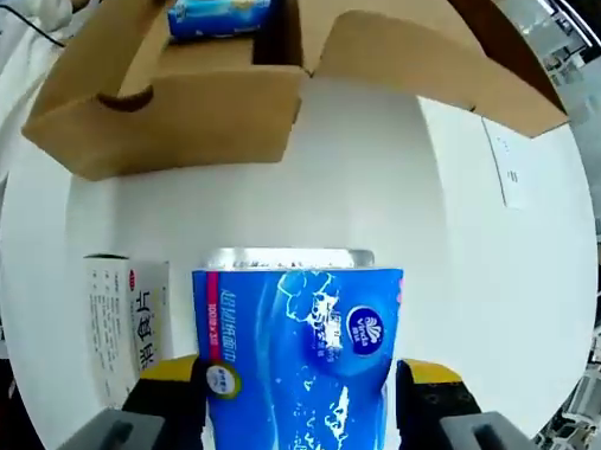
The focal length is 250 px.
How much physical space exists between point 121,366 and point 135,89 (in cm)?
21.8

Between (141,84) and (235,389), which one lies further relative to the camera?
(141,84)

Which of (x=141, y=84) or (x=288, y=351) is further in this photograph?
(x=141, y=84)

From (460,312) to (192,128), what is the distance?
0.804ft

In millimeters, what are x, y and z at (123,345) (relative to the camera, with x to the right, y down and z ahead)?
(-78, 51, 80)

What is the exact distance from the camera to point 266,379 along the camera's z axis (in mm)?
83

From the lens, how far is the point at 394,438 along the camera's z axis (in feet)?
0.492

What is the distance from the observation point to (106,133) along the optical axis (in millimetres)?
95

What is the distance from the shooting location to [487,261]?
0.644ft

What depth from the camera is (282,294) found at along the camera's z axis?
3.62 inches

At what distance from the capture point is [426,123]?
0.209 meters

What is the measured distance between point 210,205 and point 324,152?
0.091 m

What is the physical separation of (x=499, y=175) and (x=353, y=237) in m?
0.215

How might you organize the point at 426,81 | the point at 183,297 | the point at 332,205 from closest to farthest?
the point at 426,81
the point at 183,297
the point at 332,205

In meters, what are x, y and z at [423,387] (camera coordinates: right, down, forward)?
(0.045, 0.057, 0.068)

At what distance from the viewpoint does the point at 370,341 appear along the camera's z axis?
9.4 centimetres

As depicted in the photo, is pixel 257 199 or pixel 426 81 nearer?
pixel 426 81

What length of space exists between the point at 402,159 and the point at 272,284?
0.162m

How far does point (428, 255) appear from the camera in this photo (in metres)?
0.184

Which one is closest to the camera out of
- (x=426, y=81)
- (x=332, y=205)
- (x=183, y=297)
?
(x=426, y=81)

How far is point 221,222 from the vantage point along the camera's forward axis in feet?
0.531

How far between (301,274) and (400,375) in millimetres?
63

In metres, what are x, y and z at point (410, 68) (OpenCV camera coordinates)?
(0.039, -0.056, 0.069)
